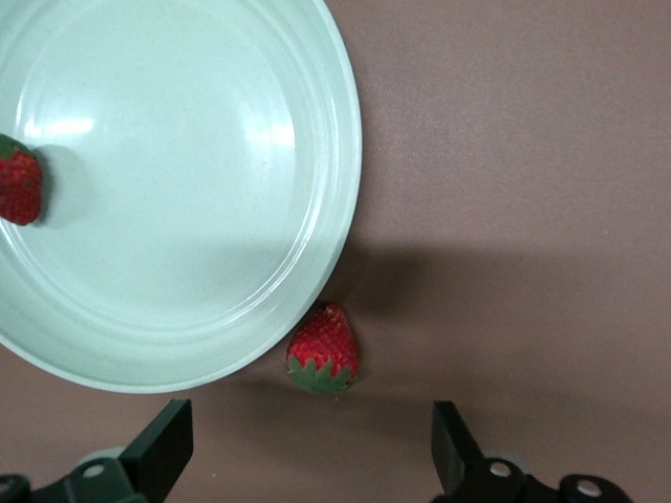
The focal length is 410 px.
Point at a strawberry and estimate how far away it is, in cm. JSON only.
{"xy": [322, 351], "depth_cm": 16.4}
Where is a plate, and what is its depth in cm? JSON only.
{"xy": [192, 126], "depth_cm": 17.3}
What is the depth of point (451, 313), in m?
0.171
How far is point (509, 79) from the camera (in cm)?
15.6
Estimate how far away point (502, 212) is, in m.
0.162
